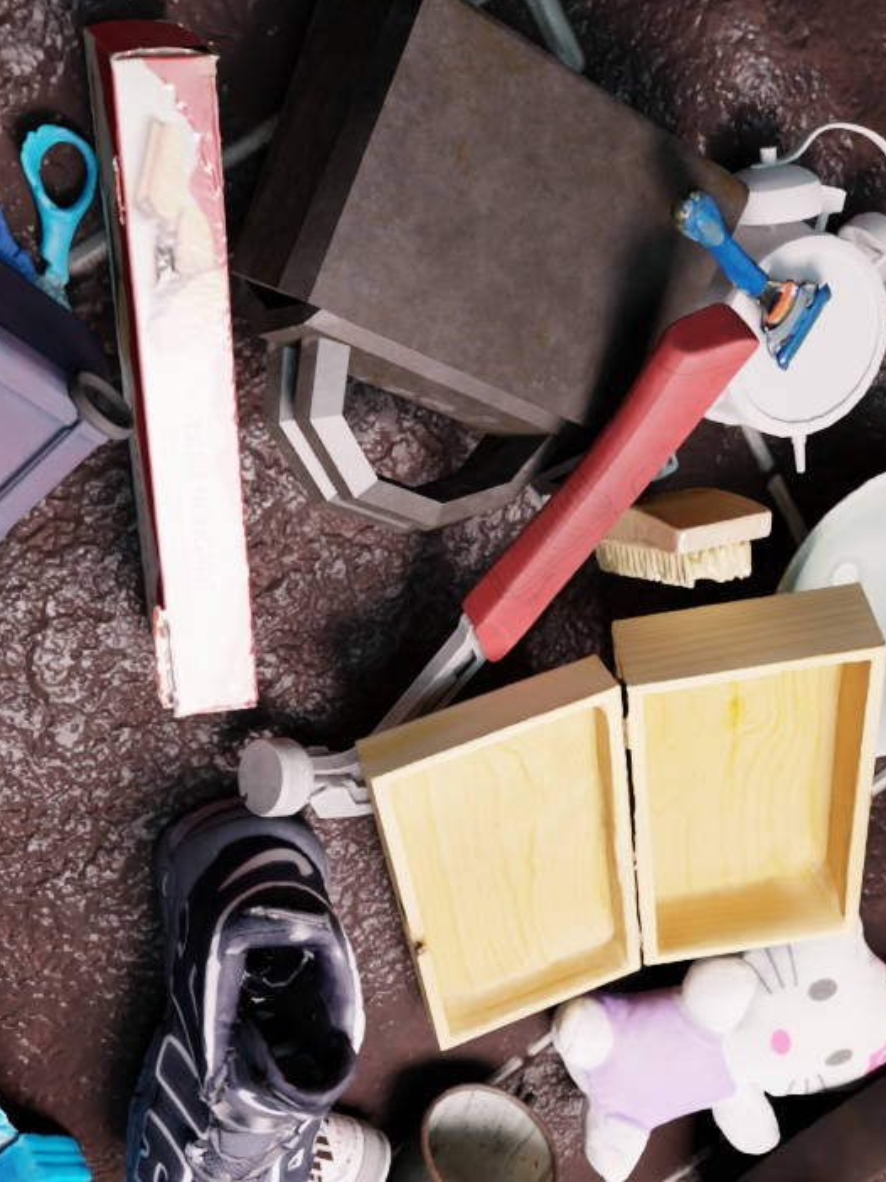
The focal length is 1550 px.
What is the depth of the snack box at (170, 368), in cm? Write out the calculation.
Edges: (149, 22), (197, 714)
Actual size ≈ 28.1 cm
Size in the image = √((197 - 149)² + (714 - 22)²) = 694 px
Depth = focal length × actual size / size in the image = 1550 × 28.1 / 694 = 62.8 cm
